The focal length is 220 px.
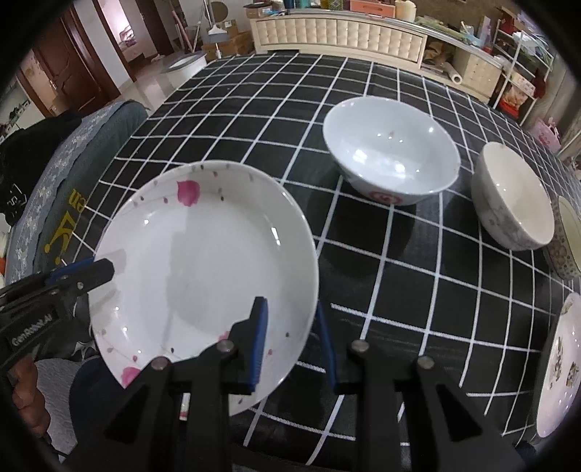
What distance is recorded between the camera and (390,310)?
148mm

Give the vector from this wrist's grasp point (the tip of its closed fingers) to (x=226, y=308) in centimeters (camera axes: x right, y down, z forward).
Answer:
(-4.6, 0.7, 1.6)

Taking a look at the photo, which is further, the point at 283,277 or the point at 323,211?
the point at 323,211

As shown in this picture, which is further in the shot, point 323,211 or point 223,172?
point 323,211

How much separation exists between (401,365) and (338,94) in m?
0.315

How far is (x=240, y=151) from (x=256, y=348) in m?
0.205

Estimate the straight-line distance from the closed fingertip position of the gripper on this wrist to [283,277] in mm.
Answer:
20

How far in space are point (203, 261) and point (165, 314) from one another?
5.5 cm

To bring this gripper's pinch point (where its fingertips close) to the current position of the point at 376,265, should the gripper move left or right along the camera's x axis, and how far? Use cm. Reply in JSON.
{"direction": "right", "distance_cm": 6.4}

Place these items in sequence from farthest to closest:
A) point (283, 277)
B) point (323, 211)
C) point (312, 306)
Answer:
point (323, 211), point (283, 277), point (312, 306)

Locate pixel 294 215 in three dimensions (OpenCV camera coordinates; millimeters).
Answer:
(2, -19, 134)

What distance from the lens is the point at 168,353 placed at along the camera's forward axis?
0.134 m

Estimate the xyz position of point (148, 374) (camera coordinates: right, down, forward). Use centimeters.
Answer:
(-4.9, 4.4, 5.5)

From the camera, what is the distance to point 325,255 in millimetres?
169

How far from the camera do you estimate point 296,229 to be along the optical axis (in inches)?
5.20

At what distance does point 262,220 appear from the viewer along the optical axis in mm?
154

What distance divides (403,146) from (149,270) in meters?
0.253

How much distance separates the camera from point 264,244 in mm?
151

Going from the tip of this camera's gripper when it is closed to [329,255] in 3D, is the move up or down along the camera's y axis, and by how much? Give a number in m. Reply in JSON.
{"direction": "up", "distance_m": 0.029}

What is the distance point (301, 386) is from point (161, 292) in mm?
129

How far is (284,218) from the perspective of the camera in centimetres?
14.1

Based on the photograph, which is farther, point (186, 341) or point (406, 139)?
point (406, 139)

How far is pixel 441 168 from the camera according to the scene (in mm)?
143

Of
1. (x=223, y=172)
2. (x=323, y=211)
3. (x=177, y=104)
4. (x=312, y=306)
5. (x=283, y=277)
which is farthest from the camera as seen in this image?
(x=177, y=104)

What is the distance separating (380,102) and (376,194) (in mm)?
103

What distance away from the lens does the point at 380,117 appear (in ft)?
0.561

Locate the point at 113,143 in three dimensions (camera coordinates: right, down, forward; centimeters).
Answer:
(-47.6, -27.5, 40.2)
